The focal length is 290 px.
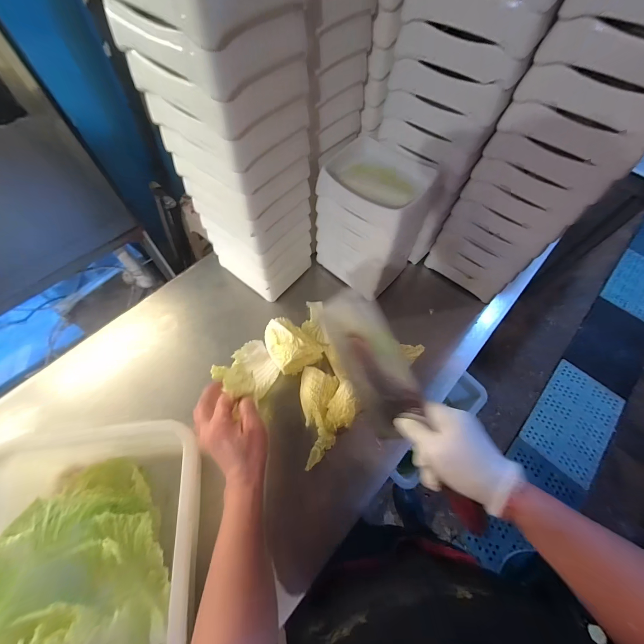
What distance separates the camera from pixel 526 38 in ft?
0.99

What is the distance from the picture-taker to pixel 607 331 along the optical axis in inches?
50.98

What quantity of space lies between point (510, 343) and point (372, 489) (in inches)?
47.29

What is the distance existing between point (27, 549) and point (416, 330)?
715mm

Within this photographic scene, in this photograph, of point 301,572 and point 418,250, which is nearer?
point 301,572

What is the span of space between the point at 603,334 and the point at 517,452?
690 millimetres

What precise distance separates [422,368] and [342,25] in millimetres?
641

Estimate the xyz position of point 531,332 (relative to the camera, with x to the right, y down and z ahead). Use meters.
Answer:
(0.985, 0.050, 1.343)

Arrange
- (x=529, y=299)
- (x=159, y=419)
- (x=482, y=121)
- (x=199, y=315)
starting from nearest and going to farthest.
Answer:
(x=482, y=121), (x=159, y=419), (x=199, y=315), (x=529, y=299)

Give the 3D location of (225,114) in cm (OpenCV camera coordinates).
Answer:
(-9.1, -19.4, 26.8)

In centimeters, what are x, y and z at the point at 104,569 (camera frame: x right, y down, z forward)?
(-23.3, 26.5, 30.6)

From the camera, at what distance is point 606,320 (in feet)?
4.34

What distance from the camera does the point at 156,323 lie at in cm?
56.0

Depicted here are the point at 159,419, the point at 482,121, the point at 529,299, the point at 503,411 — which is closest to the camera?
the point at 482,121

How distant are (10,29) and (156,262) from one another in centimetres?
62.8

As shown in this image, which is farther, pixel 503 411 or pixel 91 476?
pixel 503 411

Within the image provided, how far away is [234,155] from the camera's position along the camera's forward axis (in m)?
0.30

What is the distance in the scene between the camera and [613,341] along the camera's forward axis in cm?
127.7

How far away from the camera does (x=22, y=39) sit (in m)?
0.70

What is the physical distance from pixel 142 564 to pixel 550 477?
1.34 meters

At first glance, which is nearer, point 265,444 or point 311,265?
point 265,444

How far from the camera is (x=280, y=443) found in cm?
46.1

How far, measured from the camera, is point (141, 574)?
314 millimetres
